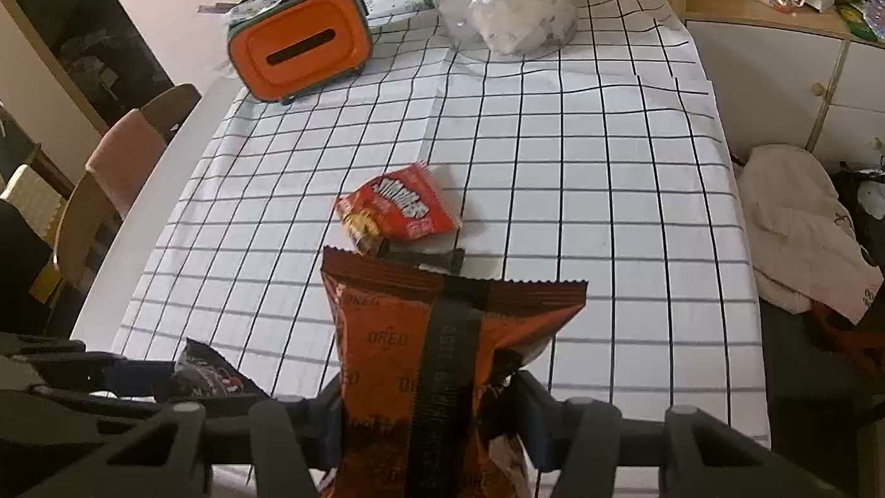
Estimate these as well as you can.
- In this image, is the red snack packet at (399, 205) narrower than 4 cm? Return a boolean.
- False
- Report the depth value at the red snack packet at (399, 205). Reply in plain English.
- About 44.1 cm from the camera.
